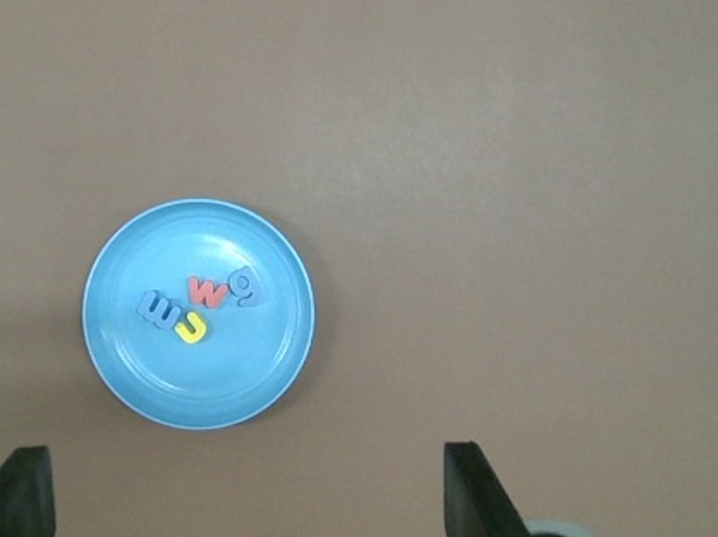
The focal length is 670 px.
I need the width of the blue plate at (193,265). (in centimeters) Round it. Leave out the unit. 20
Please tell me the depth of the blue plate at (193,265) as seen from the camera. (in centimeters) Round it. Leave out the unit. 58
